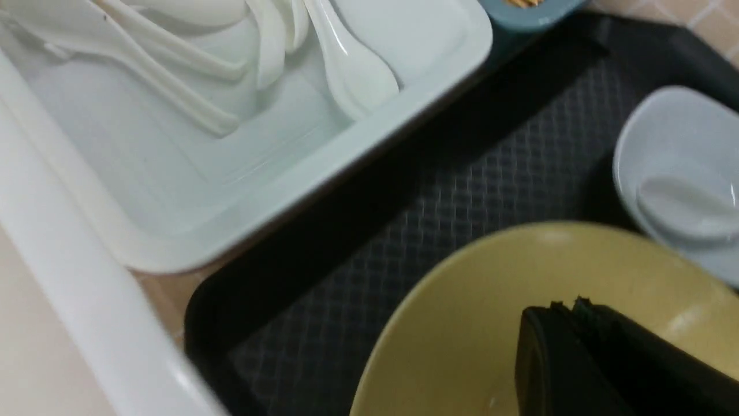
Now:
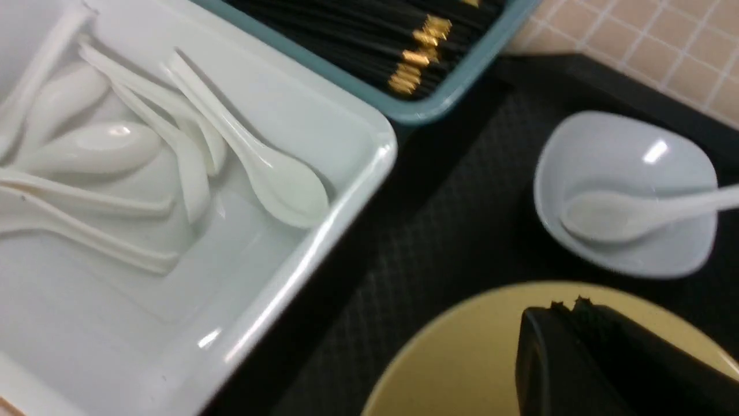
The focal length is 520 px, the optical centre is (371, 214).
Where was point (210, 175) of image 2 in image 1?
[287, 51]
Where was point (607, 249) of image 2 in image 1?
[677, 241]
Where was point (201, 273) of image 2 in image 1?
[253, 146]
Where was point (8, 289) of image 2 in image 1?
[62, 106]
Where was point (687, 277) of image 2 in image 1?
out of view
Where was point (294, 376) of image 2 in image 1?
[320, 268]
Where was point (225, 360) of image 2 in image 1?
[272, 193]
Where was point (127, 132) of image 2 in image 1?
out of view
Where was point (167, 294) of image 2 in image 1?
[215, 155]
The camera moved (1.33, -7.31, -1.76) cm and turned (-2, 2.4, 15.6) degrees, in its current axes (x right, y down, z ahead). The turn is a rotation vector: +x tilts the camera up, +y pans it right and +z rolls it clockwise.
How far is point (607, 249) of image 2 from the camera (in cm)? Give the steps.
Match in image 1: (677, 241)
Lens distortion: small
Corrected for the turn = (677, 241) rotated by (2, -2.4, -15.6) degrees = (643, 144)
Disparity in y = 144 - 249 = -105 px
Pixels from centre = 144 - 214 = -70 px
Depth = (focal length * move down - pixels from centre * move ahead) / disparity = (520 * (-7.31) - (-70) * (-1.76)) / (-105) = (-3801.2 - 123.2) / (-105) = -3924.4 / (-105) = 37.4 cm
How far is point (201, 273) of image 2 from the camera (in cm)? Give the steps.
Match in image 1: (253, 146)
Lens distortion: small
Corrected for the turn = (253, 146) rotated by (2, -2.4, -15.6) degrees = (213, 165)
Disparity in y = 165 - 273 = -108 px
Pixels from centre = 165 - 214 = -49 px
Depth = (focal length * move down - pixels from centre * move ahead) / disparity = (520 * (-7.31) - (-49) * (-1.76)) / (-108) = (-3801.2 - 86.24) / (-108) = -3887.44 / (-108) = 36.0 cm
